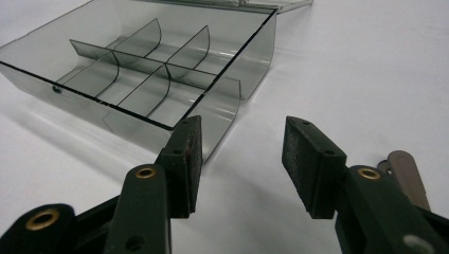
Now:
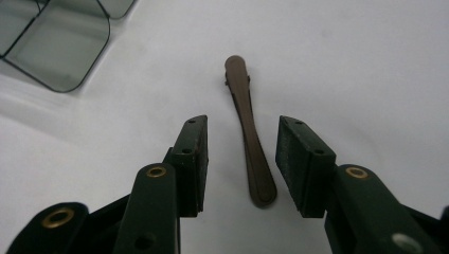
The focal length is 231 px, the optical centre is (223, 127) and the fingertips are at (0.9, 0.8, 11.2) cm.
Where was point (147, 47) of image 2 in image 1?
[275, 129]
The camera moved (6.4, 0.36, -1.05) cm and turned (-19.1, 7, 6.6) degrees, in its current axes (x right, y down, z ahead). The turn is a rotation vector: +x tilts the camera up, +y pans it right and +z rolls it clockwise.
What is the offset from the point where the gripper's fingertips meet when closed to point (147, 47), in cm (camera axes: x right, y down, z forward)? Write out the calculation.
Same point in image 1: (275, 129)
Lens distortion: small
Without the rotation = (275, 129) rotated by (19.1, -7, -6.6) degrees = (243, 45)
Parallax in x = 243 - 147 = 96 px
Pixels from centre = 243 - 223 = 20 px
Depth = (focal length × move right - pixels from centre × move ahead) / parallax = (231 × 6.4 - 20 × (-1.05)) / 96 = (1478.4 - (-21)) / 96 = 1499.4 / 96 = 15.6 cm
Right of the camera = (x - centre x) × depth / focal length = (147 - 223) × 15.6 / 231 = -5.1 cm
Down from the camera = (y - centre y) × depth / focal length = (47 - 127) × 15.6 / 231 = -5.4 cm
Offset = (right, down, depth) - fingertips = (-5.1, -5.4, 15.6) - (0.9, 0.8, 11.2) = (-6.0, -6.2, 4.4) cm
Between the fingers? no
